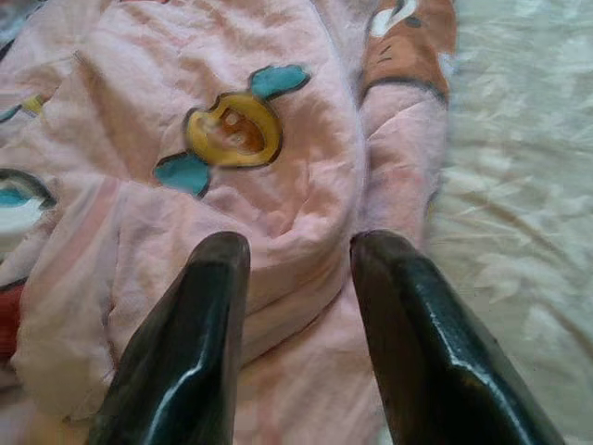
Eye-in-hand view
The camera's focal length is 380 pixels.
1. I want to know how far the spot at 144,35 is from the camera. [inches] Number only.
12.3
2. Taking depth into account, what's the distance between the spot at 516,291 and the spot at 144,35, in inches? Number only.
14.2
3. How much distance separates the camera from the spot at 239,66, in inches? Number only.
11.2
